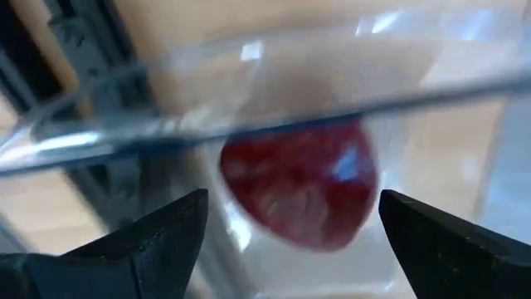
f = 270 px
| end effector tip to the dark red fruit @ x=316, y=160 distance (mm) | 34 |
